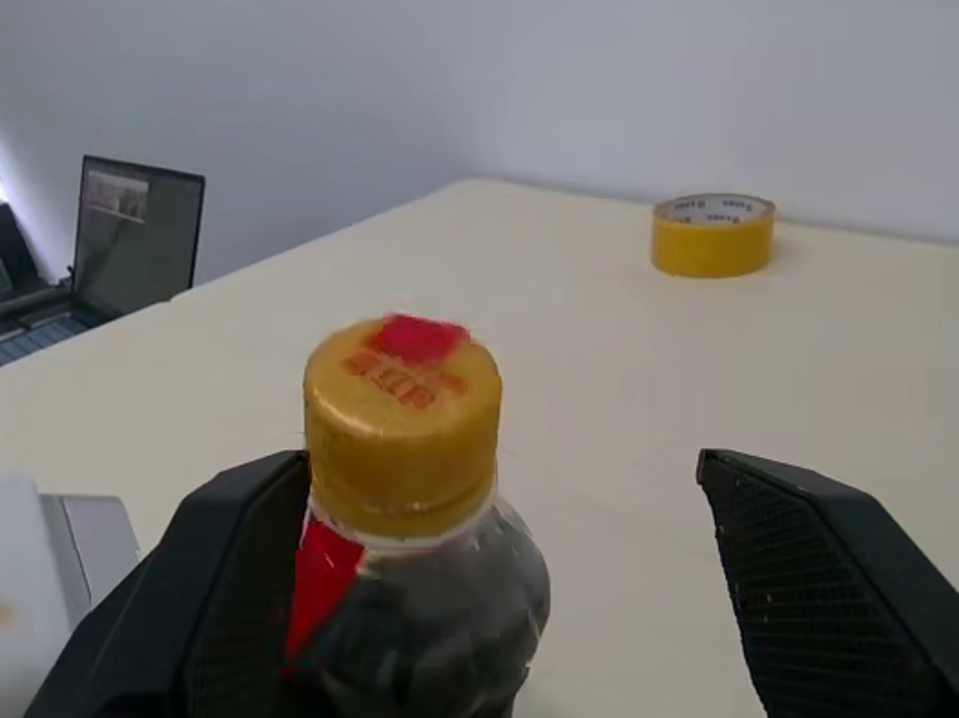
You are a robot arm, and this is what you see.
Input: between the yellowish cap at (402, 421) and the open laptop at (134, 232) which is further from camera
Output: The open laptop is further.
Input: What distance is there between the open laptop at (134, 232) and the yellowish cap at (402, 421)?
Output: That's roughly 94 centimeters.
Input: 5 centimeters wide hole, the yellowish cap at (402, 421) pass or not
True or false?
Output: true
